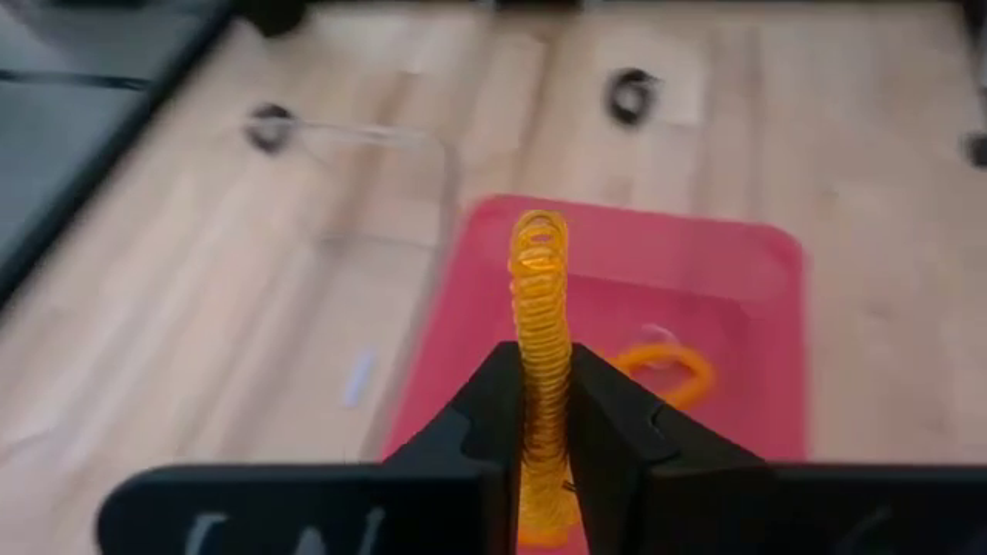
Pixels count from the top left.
Suppose a lens blur is added that grows stronger with distance from the camera. Which of the black spring keychain at x=633, y=87 or the orange spring keychain at x=546, y=447 would be more blurred? the black spring keychain
Sorting the orange spring keychain at x=546, y=447 and the black spring keychain at x=633, y=87 by pixel row counted from the top, largest first, which ends up first in the list: the black spring keychain at x=633, y=87 or the orange spring keychain at x=546, y=447? the orange spring keychain
